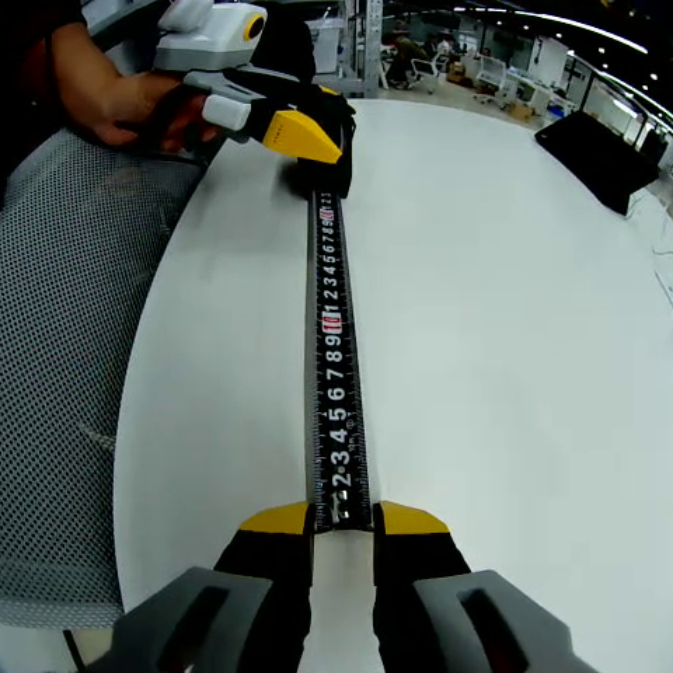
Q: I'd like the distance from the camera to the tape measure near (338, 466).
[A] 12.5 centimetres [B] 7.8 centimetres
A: A
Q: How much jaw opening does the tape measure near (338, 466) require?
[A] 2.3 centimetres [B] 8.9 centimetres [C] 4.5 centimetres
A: A
